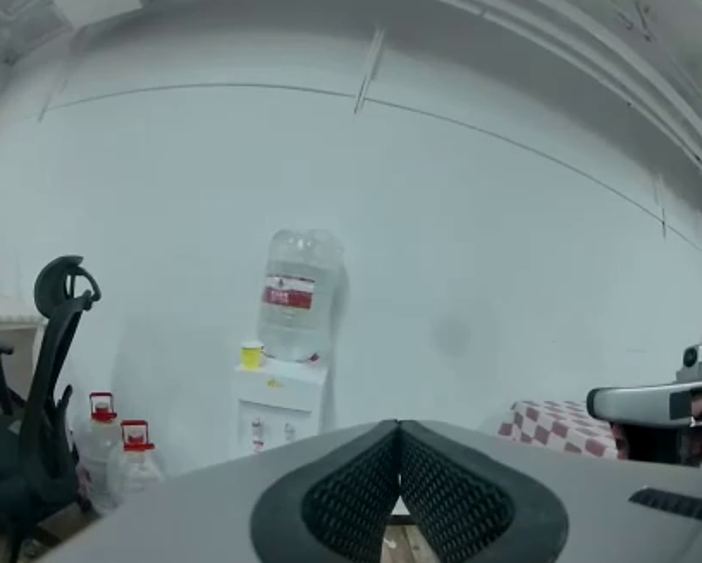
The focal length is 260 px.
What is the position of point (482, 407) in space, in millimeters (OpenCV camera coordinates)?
(614, 603, 1050)

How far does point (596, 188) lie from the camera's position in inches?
46.72

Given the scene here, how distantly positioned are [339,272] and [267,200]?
18.20 inches

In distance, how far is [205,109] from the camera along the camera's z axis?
3.916 feet

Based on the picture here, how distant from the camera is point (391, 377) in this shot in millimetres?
1067

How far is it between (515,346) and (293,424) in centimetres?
104.6

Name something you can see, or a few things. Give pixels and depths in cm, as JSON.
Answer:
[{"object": "dispenser", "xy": [276, 402], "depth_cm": 77.8}]

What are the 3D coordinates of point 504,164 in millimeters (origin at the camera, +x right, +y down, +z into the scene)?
(801, -646, 1179)

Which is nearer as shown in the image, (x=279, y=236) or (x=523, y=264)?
(x=279, y=236)

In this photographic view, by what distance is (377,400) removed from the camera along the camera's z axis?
3.468 ft

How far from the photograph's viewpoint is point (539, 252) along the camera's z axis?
112.9 centimetres

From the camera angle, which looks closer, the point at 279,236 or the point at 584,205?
the point at 279,236

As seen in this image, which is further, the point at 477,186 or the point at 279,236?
the point at 477,186

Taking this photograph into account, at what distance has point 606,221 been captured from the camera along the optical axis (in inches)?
45.75

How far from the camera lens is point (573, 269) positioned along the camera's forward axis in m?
1.122

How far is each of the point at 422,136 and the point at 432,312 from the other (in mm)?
876

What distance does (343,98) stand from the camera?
3.937ft

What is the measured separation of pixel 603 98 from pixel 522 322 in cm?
214.9
